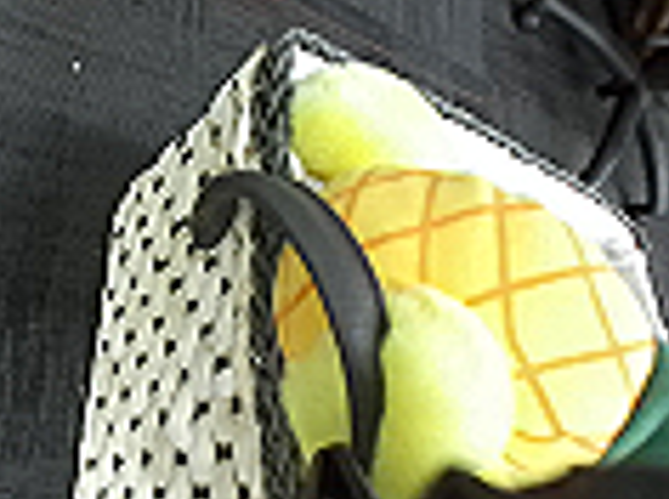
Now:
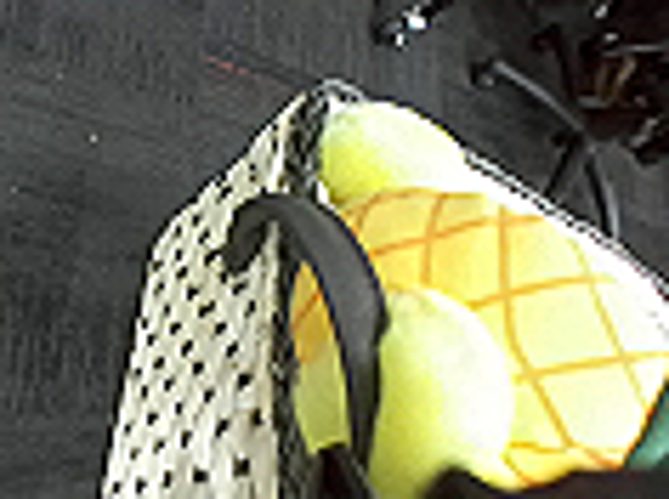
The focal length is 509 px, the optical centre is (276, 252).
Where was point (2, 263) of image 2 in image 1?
out of view
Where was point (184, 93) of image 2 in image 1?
[193, 13]
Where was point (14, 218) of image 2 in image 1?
out of view
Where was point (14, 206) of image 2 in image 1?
out of view
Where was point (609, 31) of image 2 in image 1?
out of view
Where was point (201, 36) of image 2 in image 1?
out of view
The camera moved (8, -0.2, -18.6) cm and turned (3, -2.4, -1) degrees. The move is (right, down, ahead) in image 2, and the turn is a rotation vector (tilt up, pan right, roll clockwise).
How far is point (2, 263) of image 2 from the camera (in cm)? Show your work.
Match in image 1: out of view, so can't triangulate
Depth ≈ 63.2 cm
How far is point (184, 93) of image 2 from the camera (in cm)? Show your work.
Match in image 1: (193, 13)
Lens distortion: small
With the camera's turn undone = (193, 13) rotated by (-3, 2.4, 1) degrees = (220, 45)
Disparity in y = 45 - 93 = -48 px
Pixels from centre = 45 - 252 = -207 px
Depth = (focal length × move down - pixels from centre × move ahead) / disparity = (509 × (-0.2) - (-207) × (-18.6)) / (-48) = (-101.8 - 3850.2) / (-48) = -3952 / (-48) = 82.3 cm
